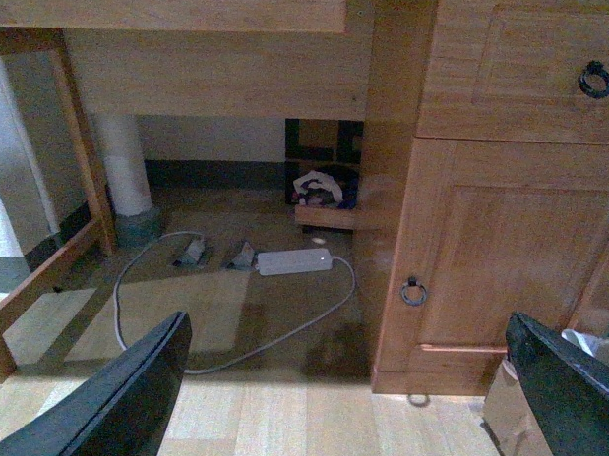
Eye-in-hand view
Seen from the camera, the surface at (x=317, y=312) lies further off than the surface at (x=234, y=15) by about 56.0 cm.
